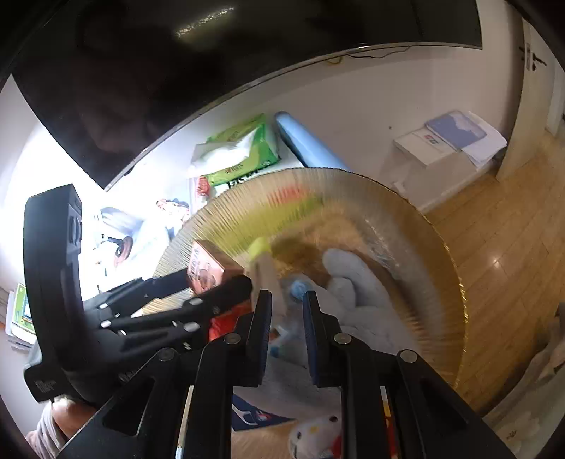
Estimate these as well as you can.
**Question:** Quick one: depth of the point at 378,77, in centimetres?
**Answer:** Approximately 36.8cm.

**Question:** Give an estimate of the distance between the point at 378,77 and the point at 318,226. In centimetres, please.
**Answer:** Approximately 43.6cm.

**Question:** Range to the point at 184,86, in centimetres?
**Answer:** Approximately 21.2cm.

**Question:** depth of the point at 219,257
In centimetres, please.
**Answer:** Approximately 15.0cm.

**Question:** Camera-to-point at 427,274 range, in centimetres?
**Answer:** Approximately 12.7cm.

